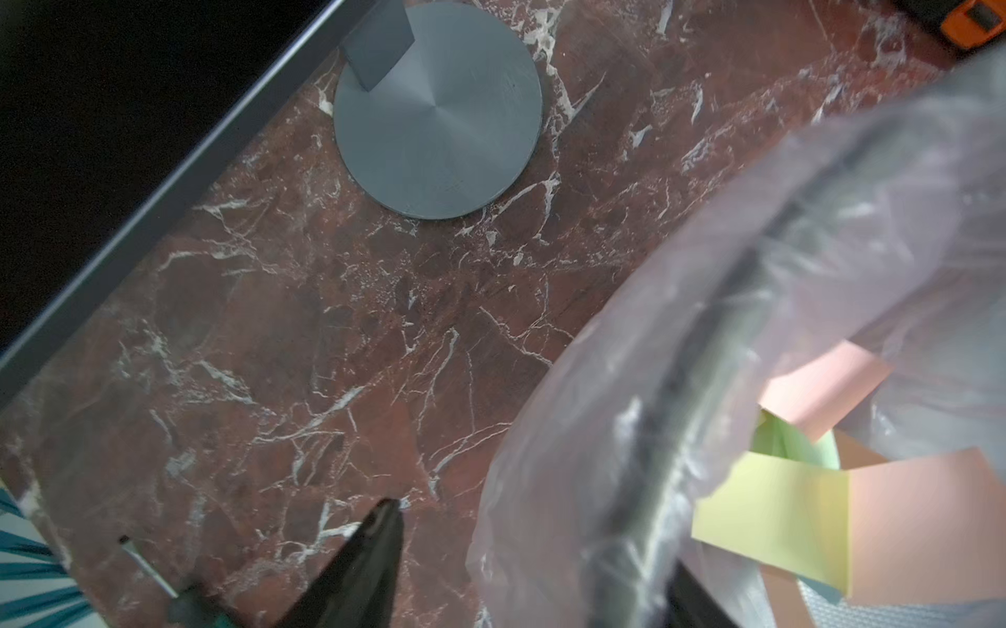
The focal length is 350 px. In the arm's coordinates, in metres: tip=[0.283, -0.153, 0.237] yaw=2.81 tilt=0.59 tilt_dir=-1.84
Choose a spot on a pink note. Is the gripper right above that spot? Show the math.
Pink note: at (812, 395)
Spot straight below the gripper: (512, 401)
Gap right in the picture ~ 0.164 m
Gap up in the picture ~ 0.017 m
Picture right, in the arm's axes = (cos(yaw), sin(yaw)) = (cos(2.81), sin(2.81)) = (-0.946, 0.326)
Picture up, in the arm's axes = (-sin(yaw), cos(yaw)) = (-0.326, -0.946)
Move = gap right * picture right + gap up * picture up = 0.164 * (-0.946, 0.326) + 0.017 * (-0.326, -0.946) = (-0.161, 0.037) m
Target = tip + move = (0.283, -0.153) + (-0.161, 0.037) = (0.122, -0.116) m
Length of the move = sqrt((-0.161)**2 + 0.037**2) = 0.165 m
Lined up (within 0.02 m)? 0.165 >= 0.02, so no
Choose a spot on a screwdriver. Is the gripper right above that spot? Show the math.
Screwdriver: at (186, 600)
Spot straight below the gripper: (512, 401)
Gap right in the picture ~ -0.285 m
Gap up in the picture ~ -0.158 m
Picture right, in the arm's axes = (cos(yaw), sin(yaw)) = (cos(2.81), sin(2.81)) = (-0.946, 0.326)
Picture up, in the arm's axes = (-sin(yaw), cos(yaw)) = (-0.326, -0.946)
Move = gap right * picture right + gap up * picture up = -0.285 * (-0.946, 0.326) + (-0.158) * (-0.326, -0.946) = (0.321, 0.057) m
Target = tip + move = (0.283, -0.153) + (0.321, 0.057) = (0.604, -0.096) m
Length of the move = sqrt(0.321**2 + 0.057**2) = 0.326 m
Lined up (within 0.02 m)? 0.326 >= 0.02, so no
